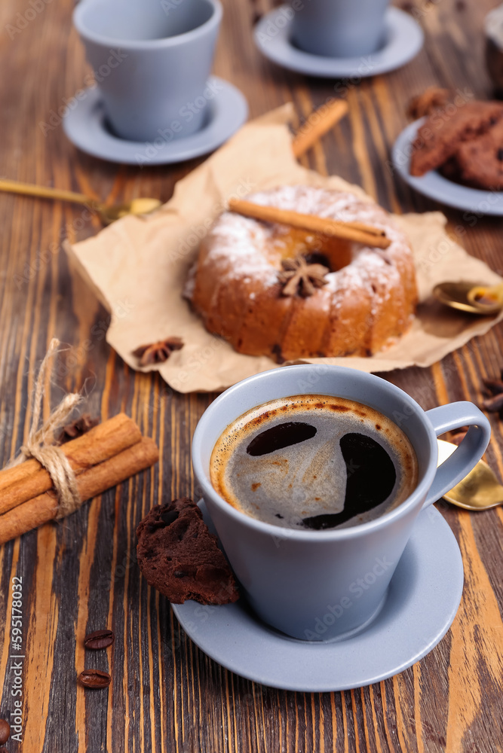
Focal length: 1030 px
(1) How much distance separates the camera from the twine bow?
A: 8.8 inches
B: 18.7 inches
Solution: B
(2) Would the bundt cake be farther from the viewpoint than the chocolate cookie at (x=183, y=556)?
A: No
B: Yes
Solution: B
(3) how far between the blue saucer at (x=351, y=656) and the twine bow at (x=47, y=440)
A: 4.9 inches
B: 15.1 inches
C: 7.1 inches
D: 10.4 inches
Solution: C
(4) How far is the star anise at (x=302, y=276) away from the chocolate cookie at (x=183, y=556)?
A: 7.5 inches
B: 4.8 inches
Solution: A
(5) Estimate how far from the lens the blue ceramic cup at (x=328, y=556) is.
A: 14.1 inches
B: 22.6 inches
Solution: A
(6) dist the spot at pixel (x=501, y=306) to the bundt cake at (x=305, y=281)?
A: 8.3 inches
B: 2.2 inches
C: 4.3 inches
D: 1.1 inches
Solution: C
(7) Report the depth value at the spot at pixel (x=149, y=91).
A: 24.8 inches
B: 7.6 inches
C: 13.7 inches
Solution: A
